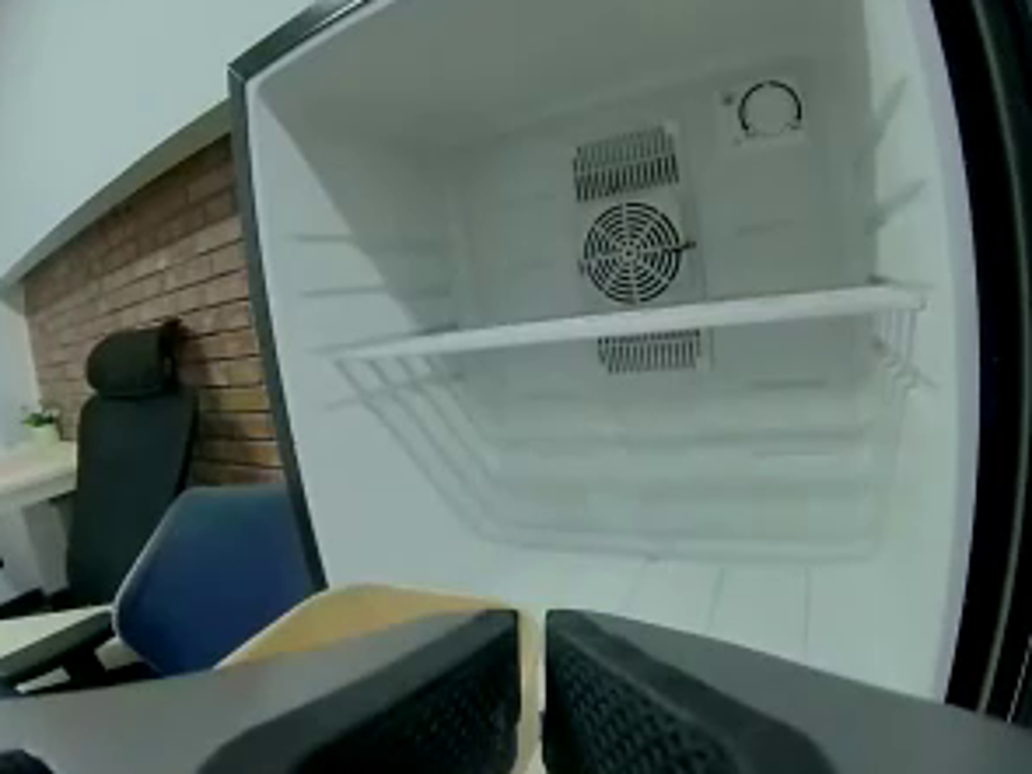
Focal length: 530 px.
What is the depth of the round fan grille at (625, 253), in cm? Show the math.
Physical span ≈ 8.2 cm
Edge pixels: (582, 253), (680, 253)
Apparent span = 680 − 582 = 98 px
Depth = focal length × physical span ÷ apparent span = 530 × 8.2 ÷ 98 = 44.3 cm
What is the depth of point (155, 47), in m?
0.860
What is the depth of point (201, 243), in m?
1.085
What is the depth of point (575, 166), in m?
0.444
